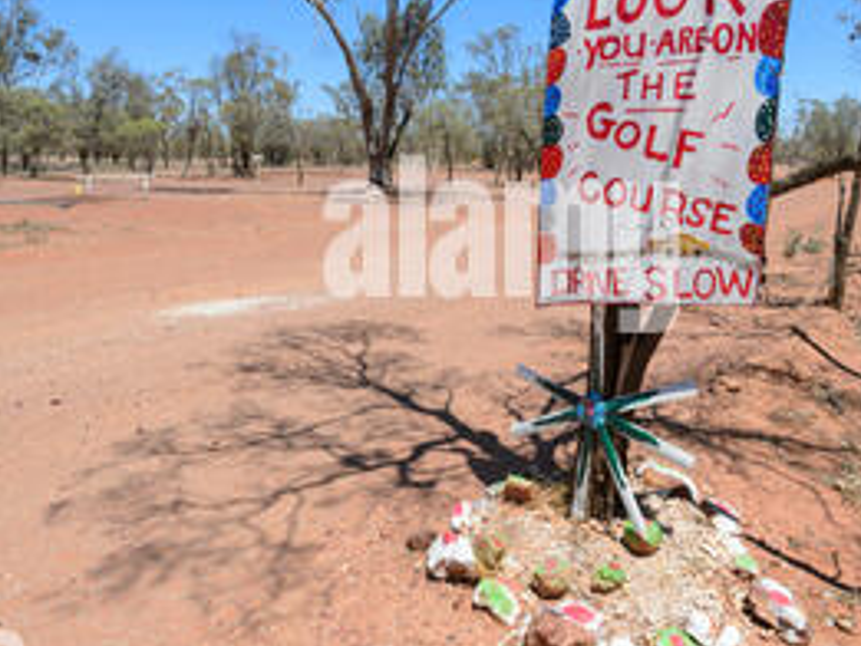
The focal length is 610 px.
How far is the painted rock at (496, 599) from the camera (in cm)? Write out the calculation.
Edge pixels: (475, 586), (521, 615)
True size ≈ 21.1 cm
Size in pixels = sqrt((521 - 475)^2 + (615 - 586)^2) = 54 px
Depth = focal length * true size / size in pixels = 610 * 21.1 / 54 = 238.4 cm
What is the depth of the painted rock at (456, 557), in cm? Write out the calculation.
Edge pixels: (424, 562), (480, 562)
True size ≈ 23.4 cm
Size in pixels = 480 - 424 = 56 px
Depth = focal length * true size / size in pixels = 610 * 23.4 / 56 = 254.9 cm
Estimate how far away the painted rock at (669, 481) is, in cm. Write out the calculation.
Edge pixels: (639, 466), (701, 495)
True size ≈ 36.9 cm
Size in pixels = sqrt((701 - 639)^2 + (495 - 466)^2) = 68 px
Depth = focal length * true size / size in pixels = 610 * 36.9 / 68 = 331.0 cm
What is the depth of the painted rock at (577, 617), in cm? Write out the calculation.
Edge pixels: (551, 605), (601, 630)
True size ≈ 20.1 cm
Size in pixels = sqrt((601 - 551)^2 + (630 - 605)^2) = 56 px
Depth = focal length * true size / size in pixels = 610 * 20.1 / 56 = 218.9 cm
